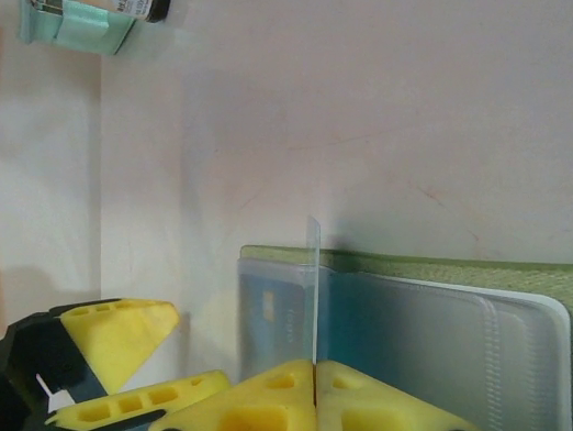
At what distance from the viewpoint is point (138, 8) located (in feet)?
1.002

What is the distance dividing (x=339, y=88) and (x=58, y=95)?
0.597 m

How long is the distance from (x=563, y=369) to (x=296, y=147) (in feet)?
0.368

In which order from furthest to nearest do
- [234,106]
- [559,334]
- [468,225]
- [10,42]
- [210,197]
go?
[10,42] → [210,197] → [234,106] → [468,225] → [559,334]

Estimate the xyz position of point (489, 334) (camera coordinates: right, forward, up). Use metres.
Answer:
(0.043, 0.088, -0.025)

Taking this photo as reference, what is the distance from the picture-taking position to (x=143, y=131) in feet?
1.272

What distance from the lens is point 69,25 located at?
1.299ft

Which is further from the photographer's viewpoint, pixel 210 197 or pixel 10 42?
pixel 10 42

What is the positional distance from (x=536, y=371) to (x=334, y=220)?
0.075 metres

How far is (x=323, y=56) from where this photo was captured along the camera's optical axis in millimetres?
149

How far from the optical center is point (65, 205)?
2.038 feet

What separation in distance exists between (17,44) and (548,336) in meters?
0.703

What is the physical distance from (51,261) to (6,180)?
12.0 centimetres

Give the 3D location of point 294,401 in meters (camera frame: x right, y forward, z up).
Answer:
(0.001, 0.072, -0.031)

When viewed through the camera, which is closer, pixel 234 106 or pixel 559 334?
pixel 559 334

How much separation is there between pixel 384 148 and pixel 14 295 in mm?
622

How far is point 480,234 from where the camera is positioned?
0.310ft

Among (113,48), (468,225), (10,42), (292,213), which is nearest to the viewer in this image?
(468,225)

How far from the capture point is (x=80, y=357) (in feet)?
0.807

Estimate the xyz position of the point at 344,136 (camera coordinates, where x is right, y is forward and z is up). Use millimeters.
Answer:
(18, 138, 25)

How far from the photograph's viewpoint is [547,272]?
80 millimetres

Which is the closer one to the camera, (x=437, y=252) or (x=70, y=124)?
(x=437, y=252)

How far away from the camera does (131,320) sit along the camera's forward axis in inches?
10.09
